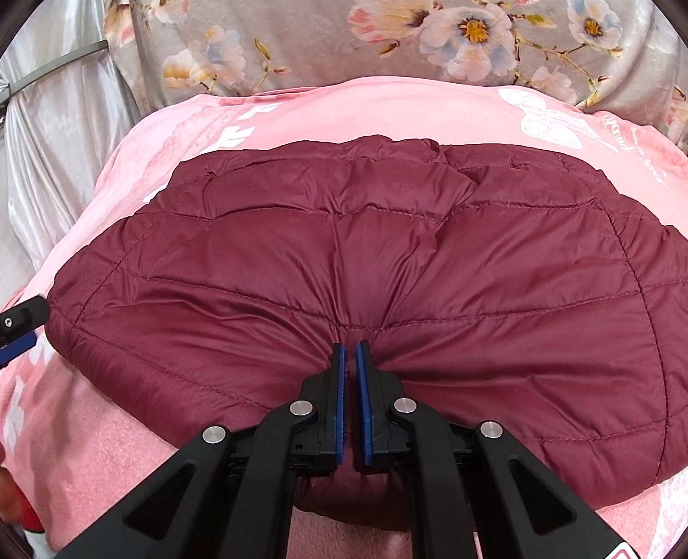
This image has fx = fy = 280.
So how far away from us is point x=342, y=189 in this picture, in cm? Roughly 17.3 centimeters from the viewpoint.
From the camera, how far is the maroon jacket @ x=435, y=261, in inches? Close to 4.9 inches.
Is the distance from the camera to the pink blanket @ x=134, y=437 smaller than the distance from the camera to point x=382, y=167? Yep
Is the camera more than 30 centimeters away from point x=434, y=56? Yep
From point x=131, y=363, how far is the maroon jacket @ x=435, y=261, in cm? Just about 16.7 centimeters.
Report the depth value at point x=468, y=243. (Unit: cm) The depth is 12.5 centimeters.
